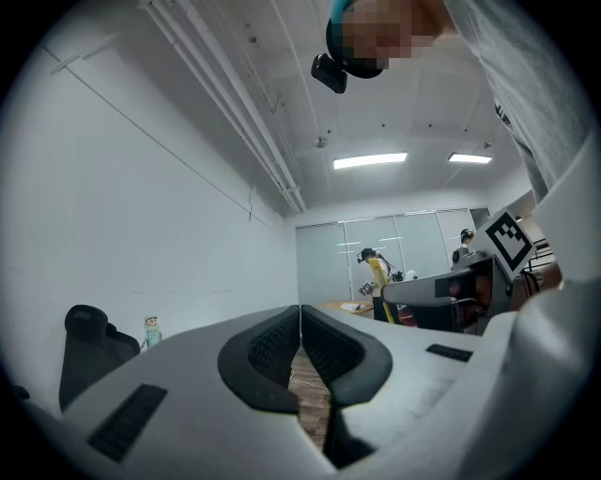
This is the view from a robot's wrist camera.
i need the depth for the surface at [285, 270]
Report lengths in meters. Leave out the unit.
3.07
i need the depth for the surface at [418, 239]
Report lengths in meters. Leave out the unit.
2.49
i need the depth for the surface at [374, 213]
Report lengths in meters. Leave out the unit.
2.92
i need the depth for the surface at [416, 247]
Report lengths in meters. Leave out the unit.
2.45
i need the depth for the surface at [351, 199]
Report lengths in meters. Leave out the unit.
3.17
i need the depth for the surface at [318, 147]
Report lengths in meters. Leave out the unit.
1.75
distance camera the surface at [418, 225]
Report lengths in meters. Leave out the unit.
2.56
